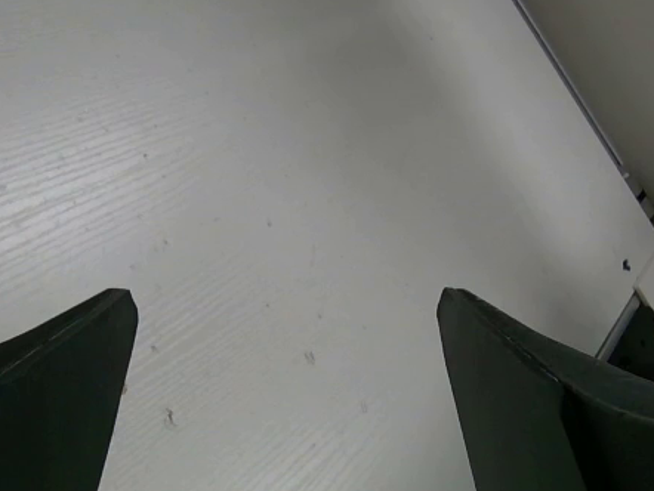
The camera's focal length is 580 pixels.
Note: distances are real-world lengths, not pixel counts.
Between the spot at (287,329) and the spot at (45,371), the distance is twenty-four centimetres.
The distance between the lens and the spot at (45,371) is ten centimetres.
The scene depth at the spot at (287,329) is thirty-four centimetres.
Ranking the spot at (317,453) and the spot at (539,64) by depth, the farther comes out as the spot at (539,64).
Looking through the camera, the spot at (113,410) is about thirteen centimetres away.
Comparing how far the spot at (527,39) and the spot at (364,58) are from the camera, the nearer is the spot at (364,58).
